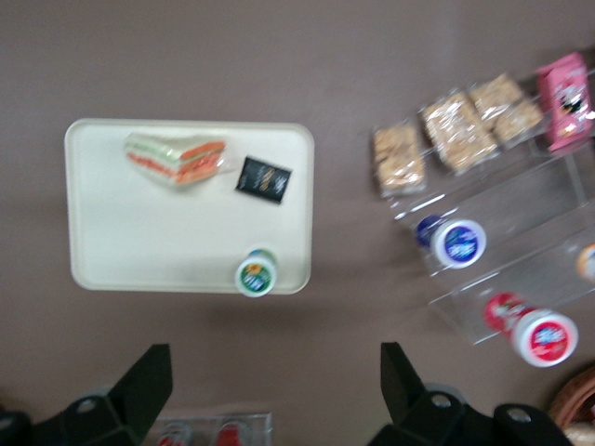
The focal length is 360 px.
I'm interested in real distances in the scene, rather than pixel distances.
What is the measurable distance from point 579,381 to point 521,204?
0.32m

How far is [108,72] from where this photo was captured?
1.782 ft

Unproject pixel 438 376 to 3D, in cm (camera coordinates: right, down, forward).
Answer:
(23.5, 26.4, 61.1)

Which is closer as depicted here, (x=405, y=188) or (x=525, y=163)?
(x=405, y=188)

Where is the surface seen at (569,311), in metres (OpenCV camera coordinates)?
(0.454, 0.150, 0.602)

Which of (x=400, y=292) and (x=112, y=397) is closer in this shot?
(x=112, y=397)

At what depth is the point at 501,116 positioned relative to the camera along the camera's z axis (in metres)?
0.52

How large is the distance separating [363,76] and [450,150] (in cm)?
17.4

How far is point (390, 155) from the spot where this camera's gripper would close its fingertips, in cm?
42.3

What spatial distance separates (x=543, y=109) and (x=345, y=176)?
30.7 centimetres

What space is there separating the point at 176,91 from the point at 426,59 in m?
0.39

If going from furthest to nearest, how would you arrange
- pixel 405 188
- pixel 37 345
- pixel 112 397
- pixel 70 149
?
pixel 37 345 > pixel 70 149 > pixel 405 188 > pixel 112 397

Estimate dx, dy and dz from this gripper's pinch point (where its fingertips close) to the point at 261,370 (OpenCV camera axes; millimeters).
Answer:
(-58, 195, 449)

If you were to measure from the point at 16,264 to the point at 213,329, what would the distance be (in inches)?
13.22

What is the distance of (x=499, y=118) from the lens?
51.9 cm

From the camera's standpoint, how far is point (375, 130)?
1.841 ft

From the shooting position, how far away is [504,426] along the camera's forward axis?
0.284 feet

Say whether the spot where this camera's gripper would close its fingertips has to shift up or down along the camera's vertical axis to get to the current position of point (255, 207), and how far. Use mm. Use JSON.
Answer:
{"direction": "up", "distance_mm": 79}

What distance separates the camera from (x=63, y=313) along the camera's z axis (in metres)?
0.59

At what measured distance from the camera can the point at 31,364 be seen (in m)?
0.60

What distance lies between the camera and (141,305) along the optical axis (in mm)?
587

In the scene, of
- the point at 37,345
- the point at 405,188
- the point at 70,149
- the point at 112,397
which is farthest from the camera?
the point at 37,345

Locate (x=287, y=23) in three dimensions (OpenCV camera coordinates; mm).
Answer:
(-21, -304, 540)

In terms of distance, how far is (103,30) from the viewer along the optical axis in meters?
0.54

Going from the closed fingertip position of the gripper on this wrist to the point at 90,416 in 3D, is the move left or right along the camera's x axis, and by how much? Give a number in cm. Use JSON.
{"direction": "left", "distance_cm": 4.5}

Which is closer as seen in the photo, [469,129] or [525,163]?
[469,129]

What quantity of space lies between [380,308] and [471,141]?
0.29m
